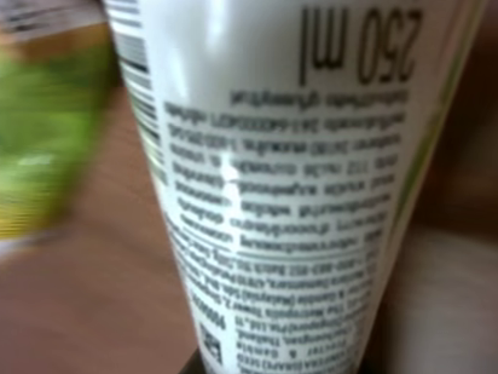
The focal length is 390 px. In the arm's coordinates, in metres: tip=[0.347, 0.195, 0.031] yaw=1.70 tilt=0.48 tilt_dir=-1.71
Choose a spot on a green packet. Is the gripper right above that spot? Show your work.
Green packet: at (4, 49)
Spot straight below the gripper: (332, 261)
Gap right in the image ≈ -0.078 m
Gap up in the image ≈ 0.066 m
Image right, in the arm's axes = (cos(yaw), sin(yaw)) = (cos(1.70), sin(1.70)) = (-0.129, 0.992)
Image up, in the arm's axes = (-sin(yaw), cos(yaw)) = (-0.992, -0.129)
Move = gap right × image right + gap up × image up = -0.078 × (-0.129, 0.992) + 0.066 × (-0.992, -0.129) = (-0.055, -0.086) m
New position = tip + move = (0.347, 0.195) + (-0.055, -0.086) = (0.292, 0.109) m
Distance to move = √((-0.055)² + (-0.086)²) = 0.102 m
Lined up (within 0.02 m)? 0.102 ≥ 0.02, so no
